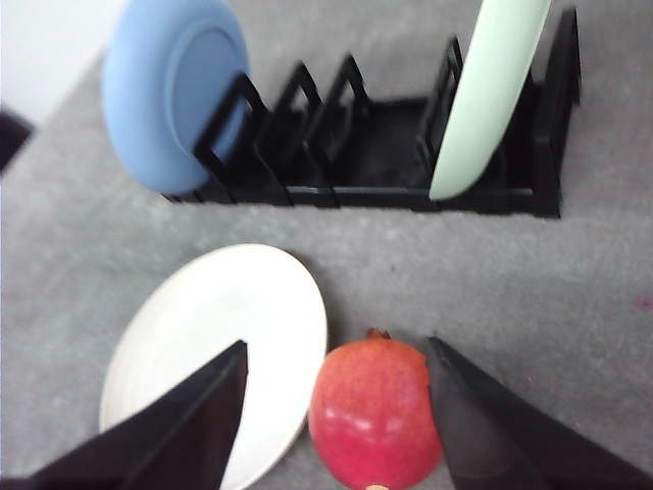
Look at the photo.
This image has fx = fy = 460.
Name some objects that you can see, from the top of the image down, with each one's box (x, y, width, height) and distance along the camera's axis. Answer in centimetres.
- white plate: [430, 0, 121, 200]; 20.2 cm
- blue plate: [103, 0, 146, 195]; 35.7 cm
- black dish rack: [165, 8, 416, 209]; 41.6 cm
- white plate: [100, 244, 228, 246]; 38.7 cm

